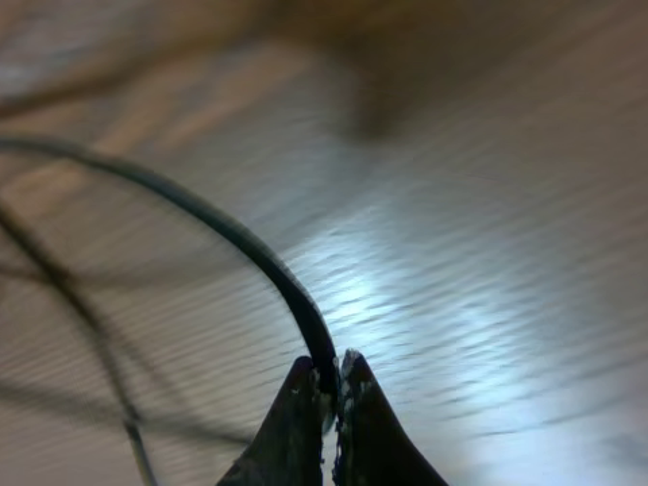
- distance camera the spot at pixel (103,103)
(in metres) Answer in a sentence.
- The distance between the lens and the spot at pixel (103,103) is 0.144 m.
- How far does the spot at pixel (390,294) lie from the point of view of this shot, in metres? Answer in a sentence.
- The spot at pixel (390,294) appears at a camera distance of 0.161 m.
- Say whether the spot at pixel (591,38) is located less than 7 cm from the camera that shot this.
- no
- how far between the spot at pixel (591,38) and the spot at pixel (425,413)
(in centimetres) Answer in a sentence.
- The segment joining the spot at pixel (591,38) and the spot at pixel (425,413) has a length of 14.7 cm.
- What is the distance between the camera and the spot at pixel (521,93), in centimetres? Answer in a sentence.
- The spot at pixel (521,93) lies at roughly 12.5 cm from the camera.
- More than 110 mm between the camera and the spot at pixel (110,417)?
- yes
